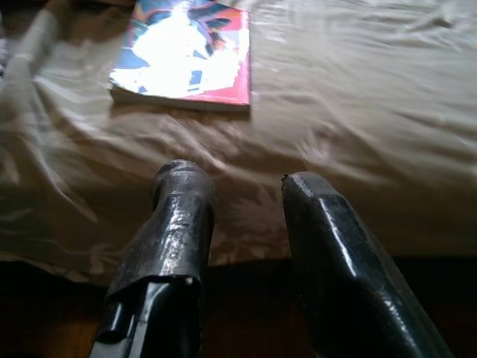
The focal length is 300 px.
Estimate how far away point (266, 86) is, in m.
0.360
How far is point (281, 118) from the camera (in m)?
0.334
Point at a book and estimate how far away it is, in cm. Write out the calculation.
Position in the image: (184, 56)
Edges: (120, 52), (249, 56)
Size in the image = √((249 - 120)² + (56 - 52)²) = 129 px
Real size ≈ 15.9 cm
Depth = focal length · real size / size in the image = 300 · 15.9 / 129 = 37.0 cm
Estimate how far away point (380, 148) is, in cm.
33.2
